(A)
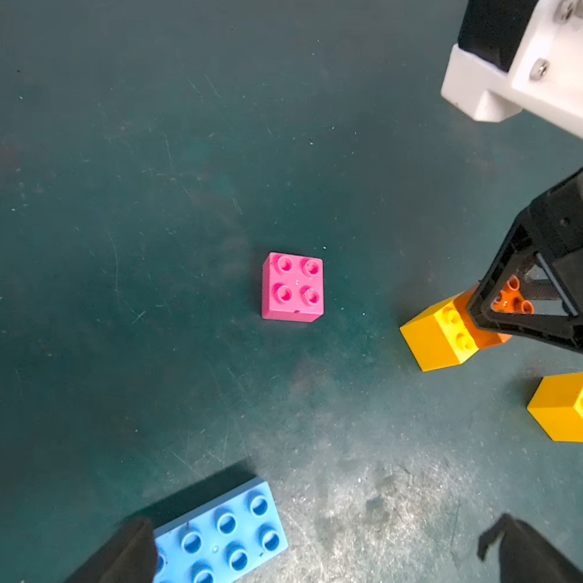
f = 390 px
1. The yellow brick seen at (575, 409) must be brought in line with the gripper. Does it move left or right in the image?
Left
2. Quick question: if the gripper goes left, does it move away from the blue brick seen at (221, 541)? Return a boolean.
False
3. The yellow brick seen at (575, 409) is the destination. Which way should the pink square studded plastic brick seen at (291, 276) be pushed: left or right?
Right
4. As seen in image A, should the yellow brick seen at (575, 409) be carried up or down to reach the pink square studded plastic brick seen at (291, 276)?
Up
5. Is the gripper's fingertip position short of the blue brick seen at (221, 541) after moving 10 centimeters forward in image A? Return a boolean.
False
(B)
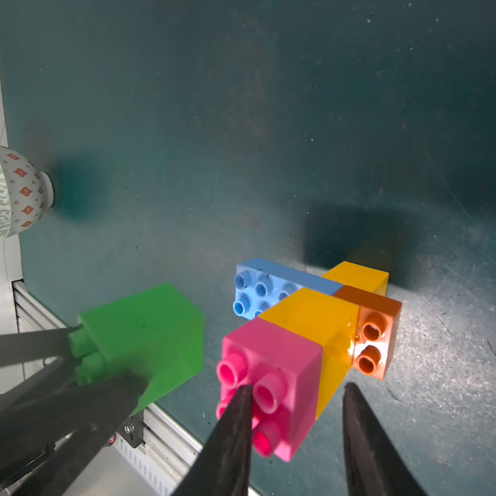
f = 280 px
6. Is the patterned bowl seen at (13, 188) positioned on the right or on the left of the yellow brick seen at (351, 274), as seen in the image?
Left
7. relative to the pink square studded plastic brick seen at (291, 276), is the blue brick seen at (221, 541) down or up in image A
Down
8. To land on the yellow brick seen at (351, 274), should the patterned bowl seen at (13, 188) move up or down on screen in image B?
Down
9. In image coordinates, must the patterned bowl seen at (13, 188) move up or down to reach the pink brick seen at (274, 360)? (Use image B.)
Down
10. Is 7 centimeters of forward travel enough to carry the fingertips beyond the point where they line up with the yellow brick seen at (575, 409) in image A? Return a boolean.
False
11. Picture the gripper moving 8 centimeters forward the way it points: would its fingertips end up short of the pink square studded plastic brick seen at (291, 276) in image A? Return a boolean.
True
